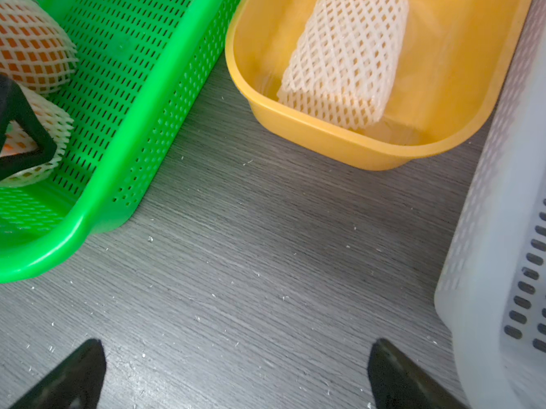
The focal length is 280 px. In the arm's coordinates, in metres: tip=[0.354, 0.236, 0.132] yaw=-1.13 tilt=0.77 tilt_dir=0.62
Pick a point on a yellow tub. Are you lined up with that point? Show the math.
Yellow tub: at (351, 151)
Where the gripper would land if lowered vertically: (269, 315)
Gap right in the image ≈ 0.057 m
Gap up in the image ≈ 0.096 m
Image right, in the arm's axes = (cos(yaw), sin(yaw)) = (cos(-1.13), sin(-1.13)) = (0.427, -0.904)
Image up, in the arm's axes = (-sin(yaw), cos(yaw)) = (0.904, 0.427)
Move = gap right × image right + gap up × image up = 0.057 × (0.427, -0.904) + 0.096 × (0.904, 0.427) = (0.111, -0.011) m
Goal = tip + move = (0.354, 0.236) + (0.111, -0.011) = (0.465, 0.225) m
Distance to move = √(0.111² + (-0.011)²) = 0.112 m
Lined up (within 0.02 m)? 0.112 ≥ 0.02, so no
